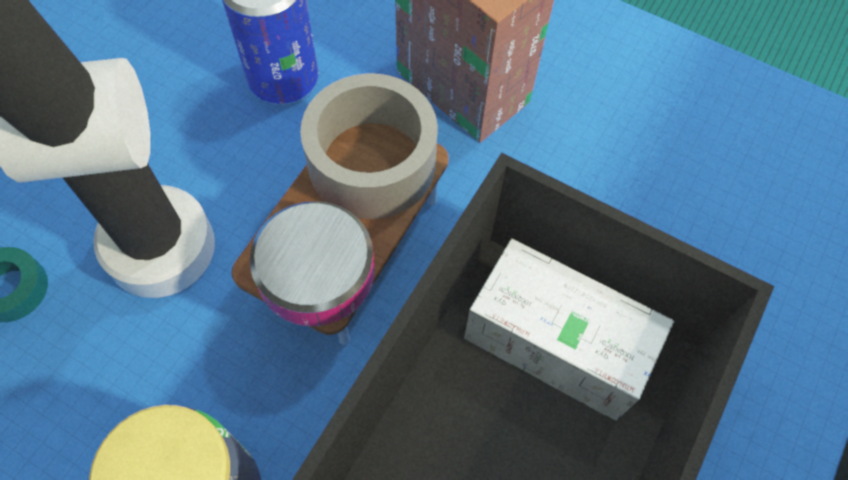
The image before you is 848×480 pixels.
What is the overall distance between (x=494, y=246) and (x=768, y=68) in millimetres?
331

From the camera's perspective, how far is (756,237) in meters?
0.638

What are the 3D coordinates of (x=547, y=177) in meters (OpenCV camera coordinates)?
(0.085, -0.043, 0.521)

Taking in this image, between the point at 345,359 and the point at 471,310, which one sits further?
the point at 345,359

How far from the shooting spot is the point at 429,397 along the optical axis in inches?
22.43

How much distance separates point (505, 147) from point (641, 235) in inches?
7.86

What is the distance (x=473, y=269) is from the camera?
0.617 m

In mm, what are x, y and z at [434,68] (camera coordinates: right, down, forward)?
(9, -148, 649)

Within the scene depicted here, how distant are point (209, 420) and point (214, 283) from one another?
0.536 feet

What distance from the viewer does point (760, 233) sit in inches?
25.18

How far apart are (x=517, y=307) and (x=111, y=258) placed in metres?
0.313

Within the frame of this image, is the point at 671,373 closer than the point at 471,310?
No

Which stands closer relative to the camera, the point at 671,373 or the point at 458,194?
the point at 671,373

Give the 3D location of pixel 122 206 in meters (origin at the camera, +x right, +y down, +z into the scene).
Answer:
(-0.204, -0.023, 0.509)

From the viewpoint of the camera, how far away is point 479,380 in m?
0.576

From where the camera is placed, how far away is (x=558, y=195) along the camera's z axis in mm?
520

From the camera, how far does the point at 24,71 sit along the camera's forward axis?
35.9 cm

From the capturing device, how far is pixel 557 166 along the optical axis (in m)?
0.666

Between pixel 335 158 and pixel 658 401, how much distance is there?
311 millimetres

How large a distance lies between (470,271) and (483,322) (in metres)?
0.080

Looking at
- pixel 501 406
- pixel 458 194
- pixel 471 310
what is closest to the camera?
pixel 471 310

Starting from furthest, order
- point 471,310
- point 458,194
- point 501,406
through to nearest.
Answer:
1. point 458,194
2. point 501,406
3. point 471,310

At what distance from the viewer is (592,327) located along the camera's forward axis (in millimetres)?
528
